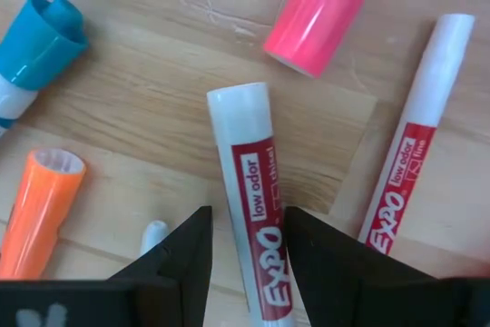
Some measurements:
can u tell if the white marker at (444,54) is left or right of gripper
Answer: Right
From the gripper's perspective, how far above or below its aim is the white marker at (444,54)?
Answer: 56 mm up
How far away does the white marker at (444,54) sit from the point where this was shot?
Answer: 80 mm
